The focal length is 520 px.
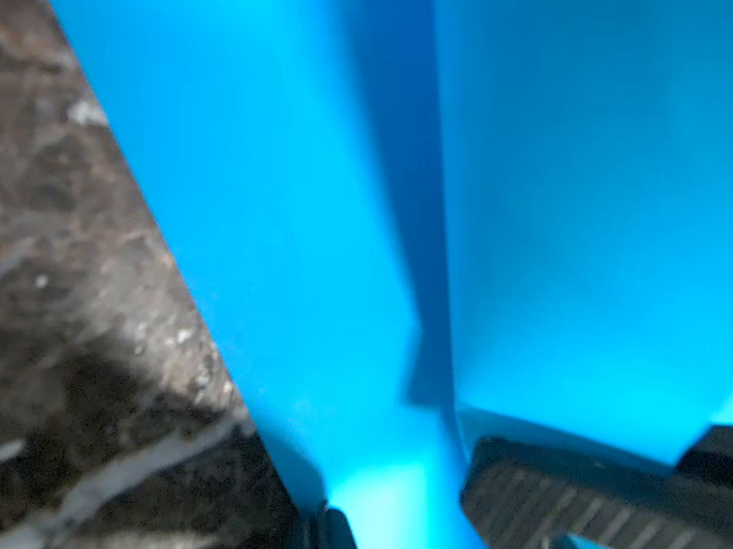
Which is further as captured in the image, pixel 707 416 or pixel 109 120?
pixel 707 416

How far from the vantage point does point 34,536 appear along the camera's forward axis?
0.209 ft

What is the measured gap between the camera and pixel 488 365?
9.7cm

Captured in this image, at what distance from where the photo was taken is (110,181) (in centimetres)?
5.8

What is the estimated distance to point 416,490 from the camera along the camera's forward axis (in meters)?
0.110

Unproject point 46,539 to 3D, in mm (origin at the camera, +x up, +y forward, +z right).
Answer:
(-32, 65, -42)

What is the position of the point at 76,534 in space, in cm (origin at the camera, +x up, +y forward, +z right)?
(-3.2, 6.8, -3.9)

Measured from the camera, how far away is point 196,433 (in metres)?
0.077

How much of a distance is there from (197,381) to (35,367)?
0.072 feet

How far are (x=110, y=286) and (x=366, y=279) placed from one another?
38 mm

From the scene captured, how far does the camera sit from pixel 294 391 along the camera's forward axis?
83 millimetres

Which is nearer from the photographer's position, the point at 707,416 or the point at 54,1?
the point at 54,1

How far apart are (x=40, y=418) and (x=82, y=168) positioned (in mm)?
29

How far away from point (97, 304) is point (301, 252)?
0.028m

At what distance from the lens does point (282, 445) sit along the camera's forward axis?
87 millimetres

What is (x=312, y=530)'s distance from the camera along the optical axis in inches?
3.49

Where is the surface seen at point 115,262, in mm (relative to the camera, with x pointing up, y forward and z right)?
(1, 61, -31)

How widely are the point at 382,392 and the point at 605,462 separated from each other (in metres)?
0.038

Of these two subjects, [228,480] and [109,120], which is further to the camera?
[228,480]

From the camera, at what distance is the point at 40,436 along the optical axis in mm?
61

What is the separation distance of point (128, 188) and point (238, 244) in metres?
0.016
